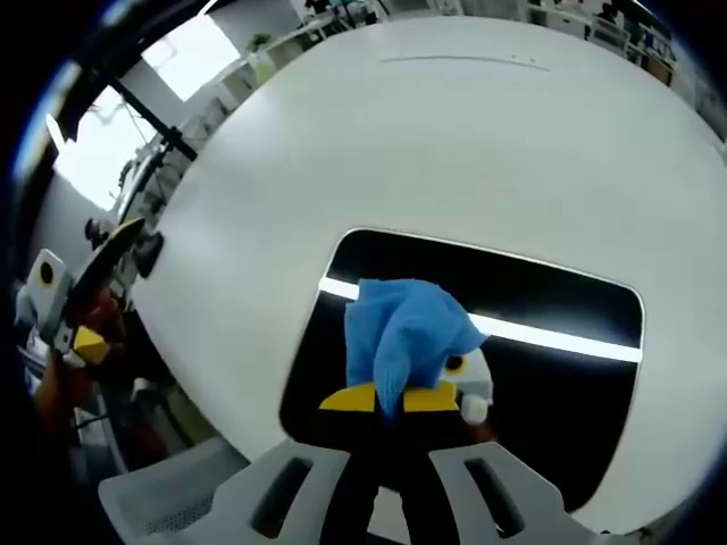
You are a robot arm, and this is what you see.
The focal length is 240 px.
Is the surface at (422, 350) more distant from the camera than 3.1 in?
yes

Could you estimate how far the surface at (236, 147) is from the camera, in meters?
The surface at (236, 147) sits about 0.335 m away.

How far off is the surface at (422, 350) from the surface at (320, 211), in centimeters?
Estimated: 14.8 cm.

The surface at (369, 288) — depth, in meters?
It's roughly 0.129 m from the lens.

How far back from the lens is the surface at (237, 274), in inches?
Depth: 8.1 in.

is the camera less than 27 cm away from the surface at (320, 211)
yes

